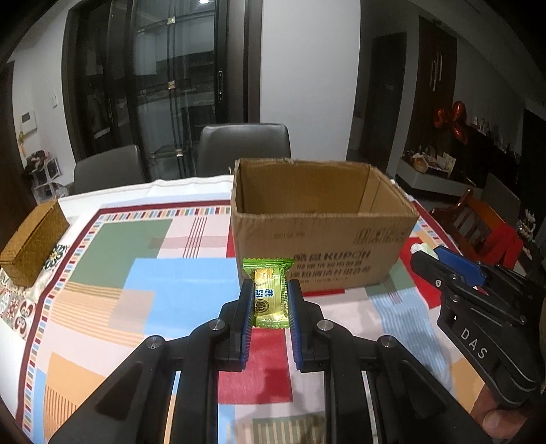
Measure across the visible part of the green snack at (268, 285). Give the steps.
Physical size ~ 4.2 cm
Opposite edges: (268, 258), (268, 328)
Size in pixels = 328 - 258 = 70 px
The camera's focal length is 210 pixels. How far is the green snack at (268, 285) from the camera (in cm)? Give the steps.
Distance = focal length * physical size / size in pixels = 210 * 4.2 / 70 = 12.6 cm
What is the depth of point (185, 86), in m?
1.038
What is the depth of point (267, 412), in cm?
17.2
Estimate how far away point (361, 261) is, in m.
0.261
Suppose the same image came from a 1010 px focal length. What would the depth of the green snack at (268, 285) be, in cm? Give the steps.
Distance = focal length * physical size / size in pixels = 1010 * 4.2 / 70 = 60.6 cm
